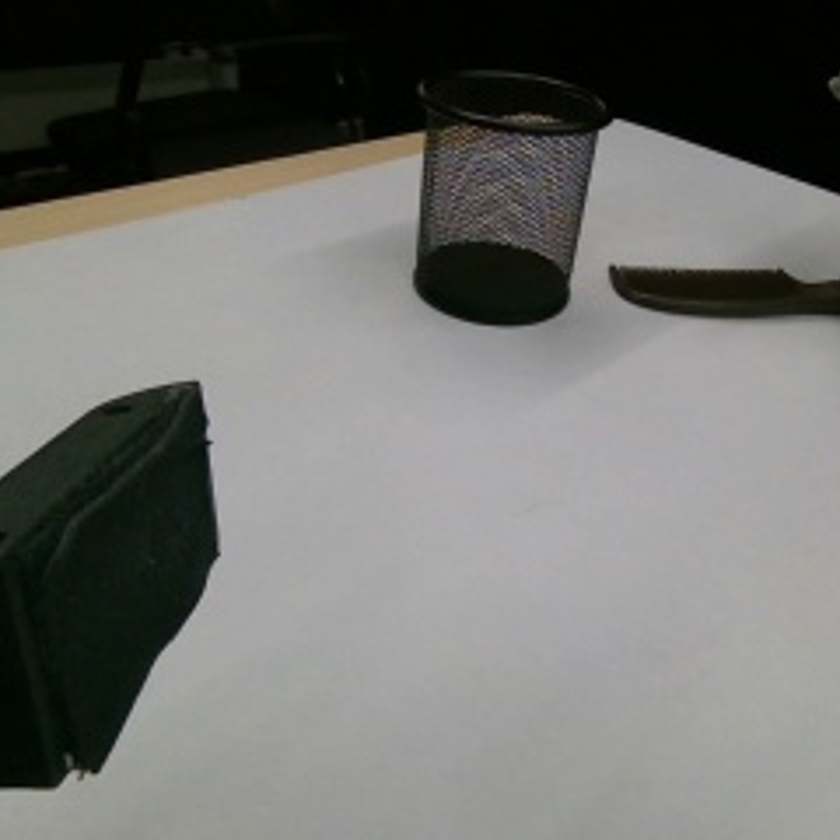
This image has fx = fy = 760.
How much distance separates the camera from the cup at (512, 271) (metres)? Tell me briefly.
From the lens, the cup at (512, 271) is about 0.360 metres away.

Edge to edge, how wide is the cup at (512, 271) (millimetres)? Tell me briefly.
From the image, the width of the cup at (512, 271) is estimated at 75 millimetres.

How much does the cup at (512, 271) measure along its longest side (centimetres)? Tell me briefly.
Measured along its longest side, the cup at (512, 271) is about 12.5 centimetres.

